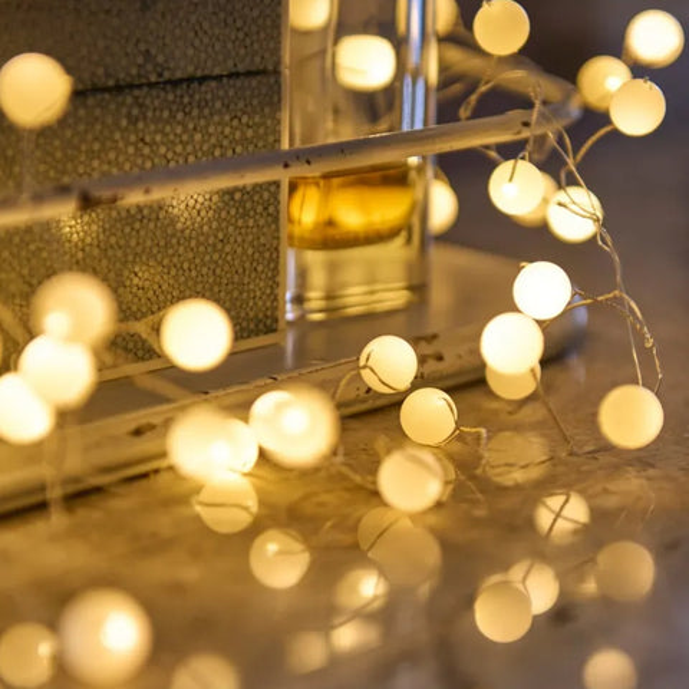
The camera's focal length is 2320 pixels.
Edge to edge, how wide is the round white light ball @ (75, 309)?
Answer:
0.018m
If I'm looking through this camera, how far away is the round white light ball @ (75, 309)?
Answer:
0.486m
